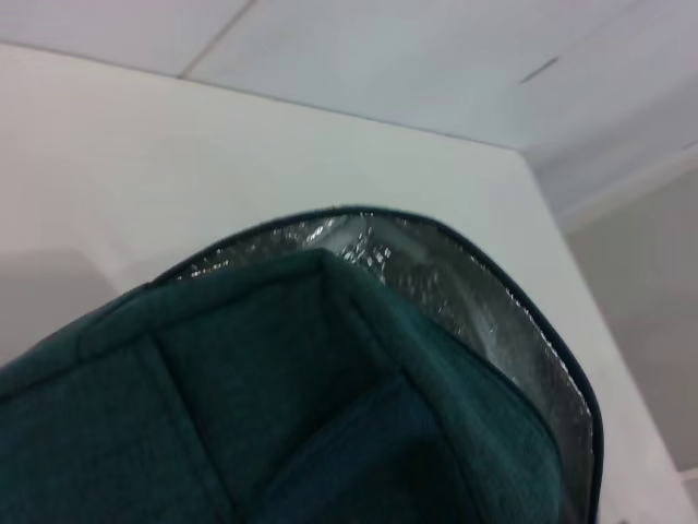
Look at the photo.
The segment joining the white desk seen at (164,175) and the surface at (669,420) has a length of 1.468 metres.
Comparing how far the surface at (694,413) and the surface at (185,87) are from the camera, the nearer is the surface at (185,87).
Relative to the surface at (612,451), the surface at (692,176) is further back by 0.661 metres.
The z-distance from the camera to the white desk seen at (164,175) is 0.435 metres.
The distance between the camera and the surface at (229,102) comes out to 0.516 metres.
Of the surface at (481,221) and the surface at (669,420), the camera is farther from the surface at (669,420).
